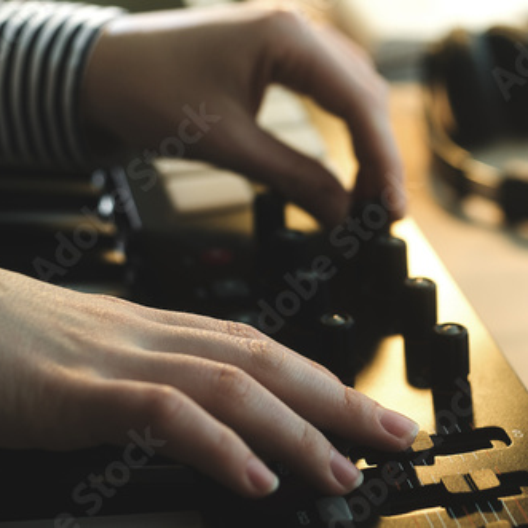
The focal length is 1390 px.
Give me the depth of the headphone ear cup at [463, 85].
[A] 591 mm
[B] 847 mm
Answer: B
